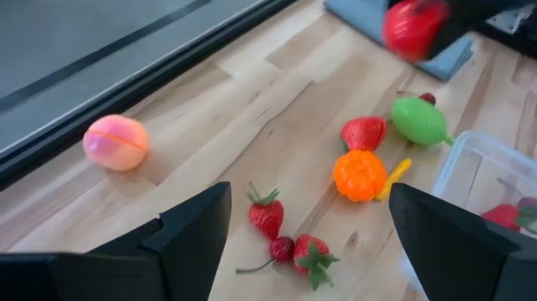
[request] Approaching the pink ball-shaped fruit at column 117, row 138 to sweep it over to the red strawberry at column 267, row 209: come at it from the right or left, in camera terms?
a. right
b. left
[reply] b.
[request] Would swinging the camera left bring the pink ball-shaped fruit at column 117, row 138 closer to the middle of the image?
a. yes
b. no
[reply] a.
